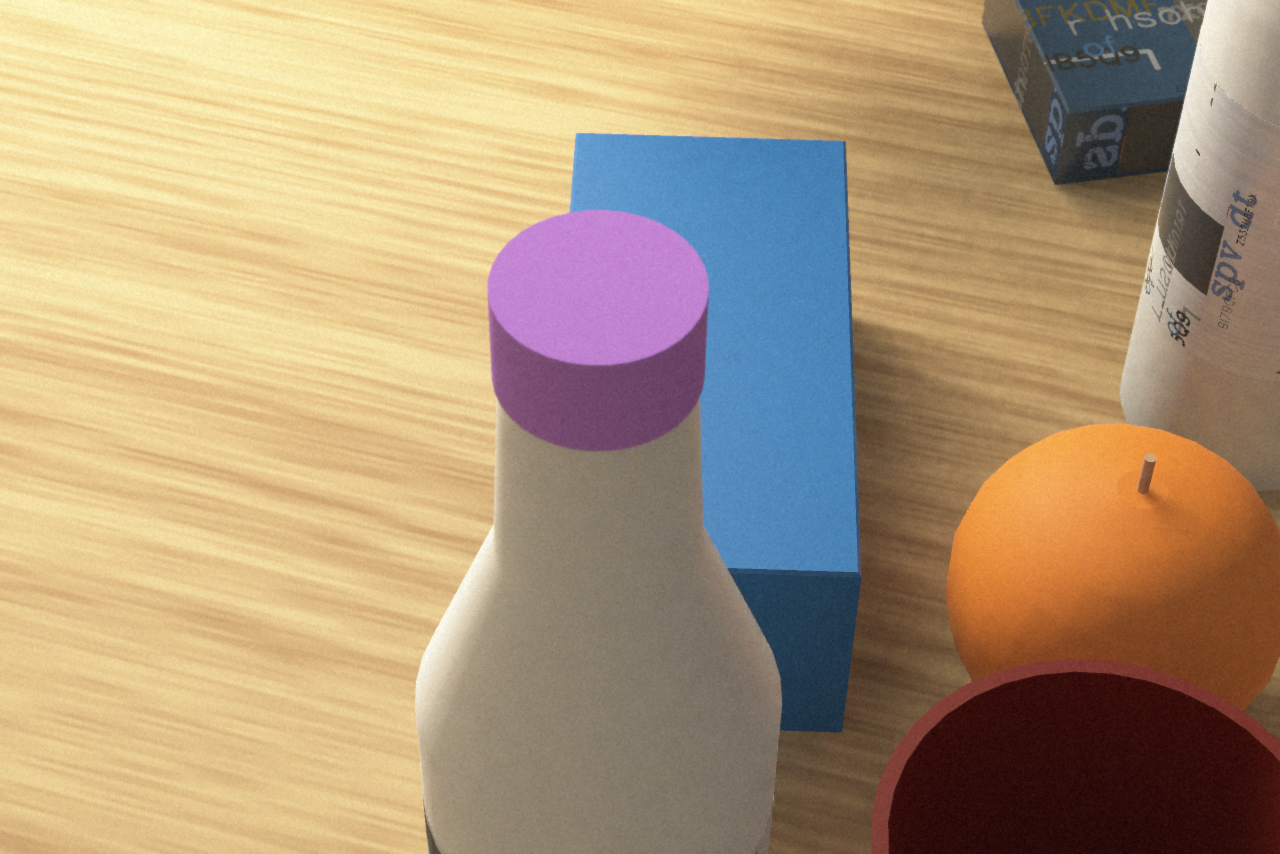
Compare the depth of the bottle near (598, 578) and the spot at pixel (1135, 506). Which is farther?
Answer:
the spot at pixel (1135, 506)
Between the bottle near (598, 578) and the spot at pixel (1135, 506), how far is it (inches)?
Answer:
about 7.8 inches
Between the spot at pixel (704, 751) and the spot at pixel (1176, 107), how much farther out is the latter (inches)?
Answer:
about 11.7 inches
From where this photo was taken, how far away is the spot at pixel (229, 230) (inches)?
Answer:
about 26.5 inches
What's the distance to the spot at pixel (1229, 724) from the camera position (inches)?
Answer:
about 17.8 inches
